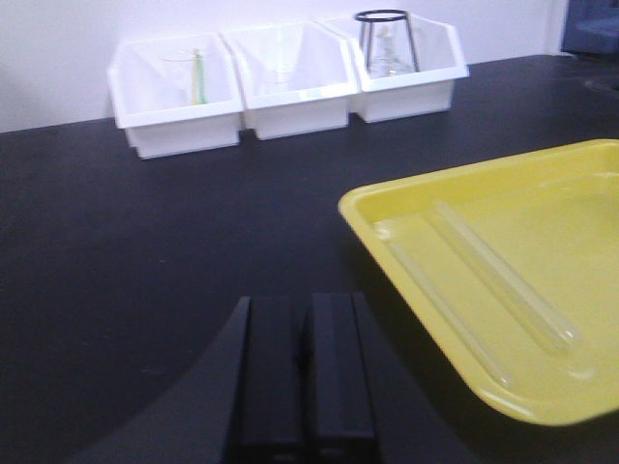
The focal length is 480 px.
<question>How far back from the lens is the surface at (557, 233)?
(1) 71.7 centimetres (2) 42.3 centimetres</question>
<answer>2</answer>
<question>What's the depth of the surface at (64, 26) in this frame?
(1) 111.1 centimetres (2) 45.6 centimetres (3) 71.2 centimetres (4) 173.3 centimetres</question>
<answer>3</answer>
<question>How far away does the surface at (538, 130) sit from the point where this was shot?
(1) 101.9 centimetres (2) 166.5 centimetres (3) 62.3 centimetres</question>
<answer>3</answer>
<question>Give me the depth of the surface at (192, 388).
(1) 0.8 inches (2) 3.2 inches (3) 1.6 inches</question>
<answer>2</answer>
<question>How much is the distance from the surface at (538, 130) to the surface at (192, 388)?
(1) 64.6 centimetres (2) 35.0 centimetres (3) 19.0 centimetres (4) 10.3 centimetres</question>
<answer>1</answer>
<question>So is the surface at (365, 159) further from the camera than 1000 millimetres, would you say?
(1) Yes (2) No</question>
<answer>2</answer>
